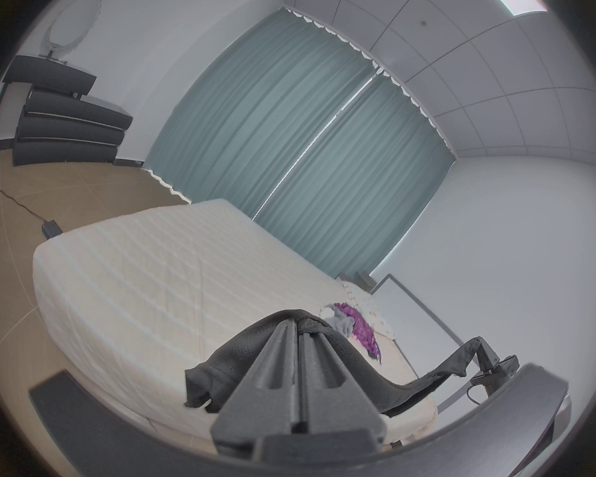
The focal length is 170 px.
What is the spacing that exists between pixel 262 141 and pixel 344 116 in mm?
960

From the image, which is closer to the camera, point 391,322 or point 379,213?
point 391,322

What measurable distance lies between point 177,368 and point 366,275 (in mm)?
2259

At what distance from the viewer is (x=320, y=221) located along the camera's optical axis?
76.54 inches

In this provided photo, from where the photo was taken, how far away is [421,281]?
1.445m

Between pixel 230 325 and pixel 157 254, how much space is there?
0.342 m

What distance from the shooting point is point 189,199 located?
1.765 m

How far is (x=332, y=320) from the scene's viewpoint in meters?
0.847

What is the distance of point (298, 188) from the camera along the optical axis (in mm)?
1814

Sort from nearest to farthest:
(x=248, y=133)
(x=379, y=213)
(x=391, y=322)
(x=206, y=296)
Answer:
(x=206, y=296) → (x=391, y=322) → (x=248, y=133) → (x=379, y=213)

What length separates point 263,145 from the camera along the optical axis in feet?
5.434

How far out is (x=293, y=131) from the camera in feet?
5.346

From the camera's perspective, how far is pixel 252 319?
0.557 m

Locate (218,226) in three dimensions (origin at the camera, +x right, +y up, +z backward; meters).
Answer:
(-0.490, 0.077, -0.981)

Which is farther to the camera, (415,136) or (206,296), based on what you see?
(415,136)

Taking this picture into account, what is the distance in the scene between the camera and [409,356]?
105.2 centimetres

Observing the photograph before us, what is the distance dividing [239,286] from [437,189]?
271.0cm

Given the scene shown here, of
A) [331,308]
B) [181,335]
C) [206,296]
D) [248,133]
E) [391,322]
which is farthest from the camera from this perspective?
[248,133]

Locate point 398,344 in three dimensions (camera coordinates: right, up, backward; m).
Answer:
(0.902, -0.949, -1.209)

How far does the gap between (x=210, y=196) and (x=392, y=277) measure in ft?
7.634

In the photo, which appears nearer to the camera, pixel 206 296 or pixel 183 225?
pixel 206 296

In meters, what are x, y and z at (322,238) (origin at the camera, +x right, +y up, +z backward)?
(0.289, 0.002, -2.004)

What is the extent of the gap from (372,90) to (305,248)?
7.047 feet
